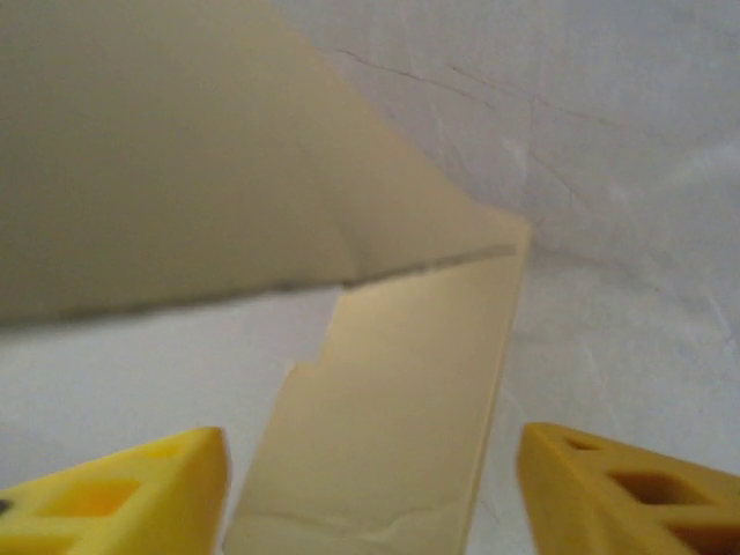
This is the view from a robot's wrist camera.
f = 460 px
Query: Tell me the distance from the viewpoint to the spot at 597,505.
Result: 6.1 centimetres or so.
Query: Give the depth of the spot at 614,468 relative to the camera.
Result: Maybe 7.0 centimetres.
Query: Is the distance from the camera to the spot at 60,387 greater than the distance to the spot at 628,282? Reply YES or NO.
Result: YES
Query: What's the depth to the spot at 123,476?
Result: Looks like 7.2 centimetres.
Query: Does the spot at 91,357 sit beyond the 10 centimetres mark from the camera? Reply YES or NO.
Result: YES
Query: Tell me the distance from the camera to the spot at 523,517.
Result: The depth is 14.0 centimetres.
